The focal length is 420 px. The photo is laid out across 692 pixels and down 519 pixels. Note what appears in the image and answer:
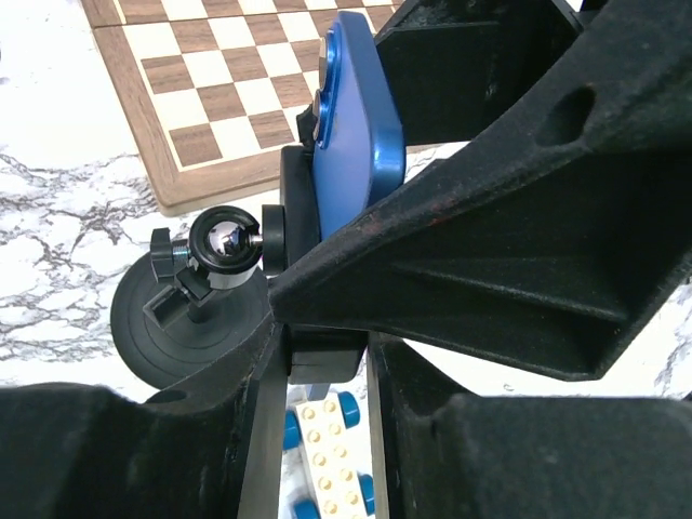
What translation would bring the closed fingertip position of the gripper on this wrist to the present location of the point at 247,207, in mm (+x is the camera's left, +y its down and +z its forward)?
(76, -65, 194)

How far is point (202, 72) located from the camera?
32.9 cm

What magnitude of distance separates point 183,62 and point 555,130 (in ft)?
1.101

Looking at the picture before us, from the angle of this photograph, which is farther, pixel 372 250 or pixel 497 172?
pixel 372 250

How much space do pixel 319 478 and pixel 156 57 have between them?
32.9 centimetres

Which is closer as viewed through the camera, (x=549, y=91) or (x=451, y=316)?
(x=549, y=91)

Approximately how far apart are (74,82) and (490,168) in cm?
35.9

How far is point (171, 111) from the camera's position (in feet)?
1.025

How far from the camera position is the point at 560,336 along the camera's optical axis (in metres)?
0.100

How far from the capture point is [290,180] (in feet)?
0.473

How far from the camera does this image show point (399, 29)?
5.13 inches

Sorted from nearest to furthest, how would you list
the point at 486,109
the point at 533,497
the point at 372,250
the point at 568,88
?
the point at 533,497 → the point at 568,88 → the point at 372,250 → the point at 486,109

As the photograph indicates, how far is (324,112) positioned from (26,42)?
12.62 inches

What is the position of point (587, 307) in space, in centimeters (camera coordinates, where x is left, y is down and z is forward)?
(-4.7, 0.8, 8.3)

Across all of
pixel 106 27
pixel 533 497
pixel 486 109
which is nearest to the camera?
pixel 533 497

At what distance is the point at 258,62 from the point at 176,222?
15.0 cm

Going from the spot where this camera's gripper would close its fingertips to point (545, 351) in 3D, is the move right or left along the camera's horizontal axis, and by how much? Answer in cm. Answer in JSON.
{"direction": "right", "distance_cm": 5.2}

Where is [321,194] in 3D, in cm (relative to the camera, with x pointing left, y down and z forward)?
(0.9, -2.2, 13.3)

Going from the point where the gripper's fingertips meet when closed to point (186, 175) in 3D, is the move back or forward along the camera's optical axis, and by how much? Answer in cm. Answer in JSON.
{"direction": "forward", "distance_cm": 15.7}

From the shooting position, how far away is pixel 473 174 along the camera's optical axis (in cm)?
7.1

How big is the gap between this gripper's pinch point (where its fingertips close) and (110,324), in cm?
20.2

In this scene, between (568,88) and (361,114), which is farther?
(361,114)

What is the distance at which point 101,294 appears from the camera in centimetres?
29.0

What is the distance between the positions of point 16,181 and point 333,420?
0.275 meters

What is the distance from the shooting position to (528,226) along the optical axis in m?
0.082

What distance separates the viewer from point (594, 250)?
0.284 feet

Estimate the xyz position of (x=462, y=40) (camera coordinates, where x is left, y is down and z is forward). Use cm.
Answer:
(-3.6, -7.1, 13.2)
